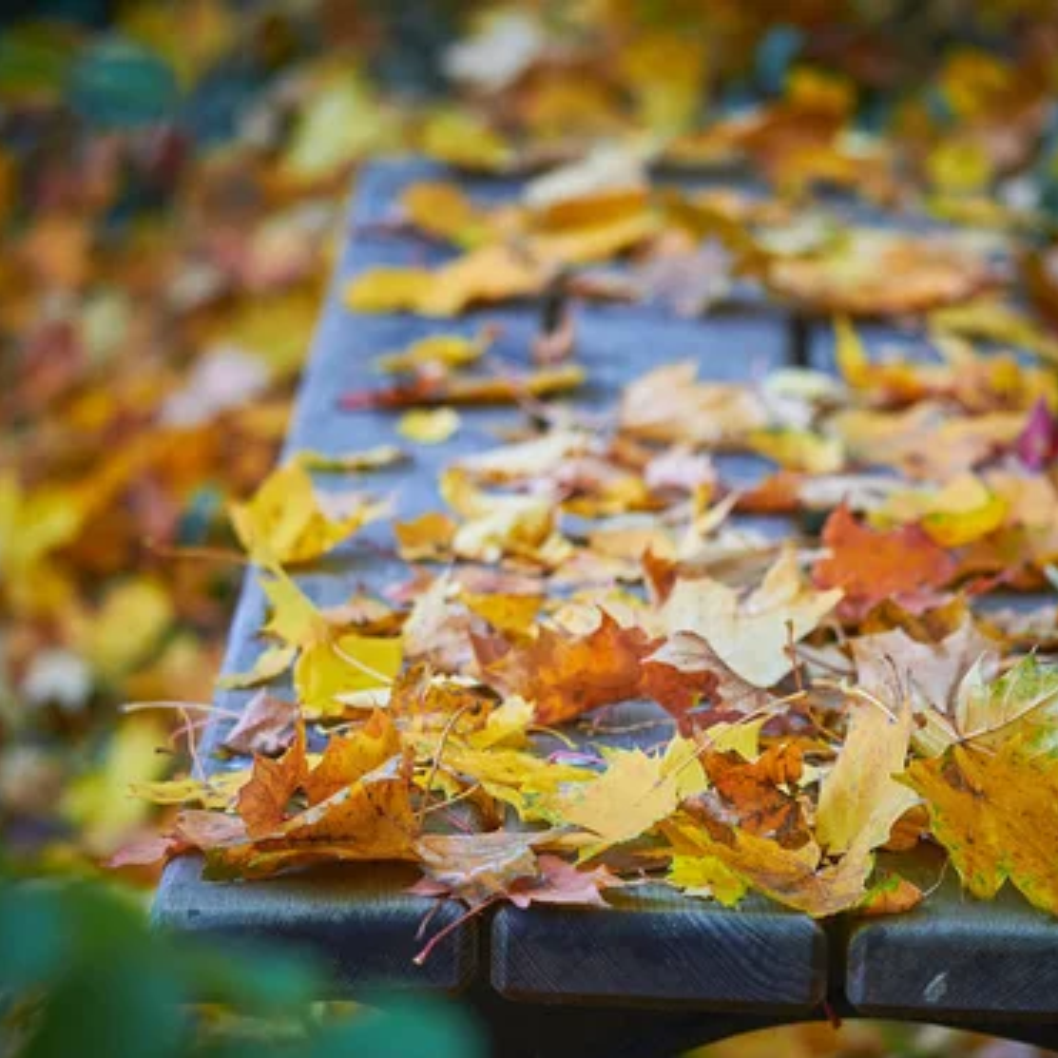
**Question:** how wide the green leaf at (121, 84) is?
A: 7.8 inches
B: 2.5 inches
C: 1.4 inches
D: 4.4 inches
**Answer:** B

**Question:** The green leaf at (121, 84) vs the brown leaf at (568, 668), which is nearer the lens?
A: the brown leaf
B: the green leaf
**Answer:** A

